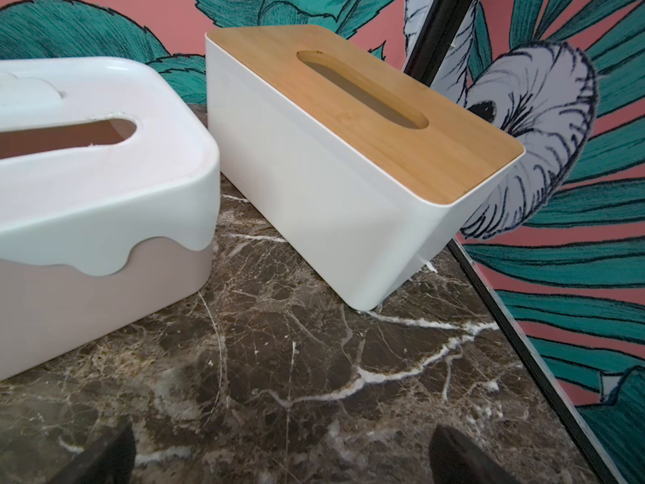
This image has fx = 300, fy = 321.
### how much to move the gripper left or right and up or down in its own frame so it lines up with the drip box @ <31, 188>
0.097 meters to the left, 0.063 meters up

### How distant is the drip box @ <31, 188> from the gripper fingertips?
About 0.127 meters

